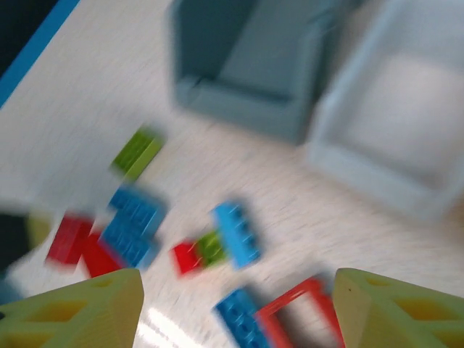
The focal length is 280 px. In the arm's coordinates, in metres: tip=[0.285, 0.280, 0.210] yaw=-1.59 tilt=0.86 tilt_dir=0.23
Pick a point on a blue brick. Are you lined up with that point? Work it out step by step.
Blue brick: at (235, 233)
Where the gripper would land, going straight down: (293, 284)
Gap right in the picture ≈ -0.047 m
Gap up in the picture ≈ 0.045 m
Picture right, in the arm's axes = (cos(yaw), sin(yaw)) = (cos(-1.59), sin(-1.59)) = (-0.019, -1.000)
Picture up, in the arm's axes = (-sin(yaw), cos(yaw)) = (1.000, -0.019)
Move = gap right * picture right + gap up * picture up = -0.047 * (-0.019, -1.000) + 0.045 * (1.000, -0.019) = (0.046, 0.046) m
New position = tip + move = (0.285, 0.280) + (0.046, 0.046) = (0.331, 0.326) m
Length of the move = sqrt(0.046^2 + 0.046^2) = 0.065 m
Lined up (within 0.02 m)? 0.065 >= 0.02, so no
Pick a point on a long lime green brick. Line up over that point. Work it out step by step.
Long lime green brick: at (146, 143)
Where the gripper would land, going straight down: (293, 284)
Gap right in the picture ≈ -0.164 m
Gap up in the picture ≈ 0.164 m
Picture right, in the arm's axes = (cos(yaw), sin(yaw)) = (cos(-1.59), sin(-1.59)) = (-0.019, -1.000)
Picture up, in the arm's axes = (-sin(yaw), cos(yaw)) = (1.000, -0.019)
Move = gap right * picture right + gap up * picture up = -0.164 * (-0.019, -1.000) + 0.164 * (1.000, -0.019) = (0.167, 0.161) m
New position = tip + move = (0.285, 0.280) + (0.167, 0.161) = (0.452, 0.441) m
Length of the move = sqrt(0.167^2 + 0.161^2) = 0.232 m
Lined up already (within 0.02 m)? 0.232 >= 0.02, so no
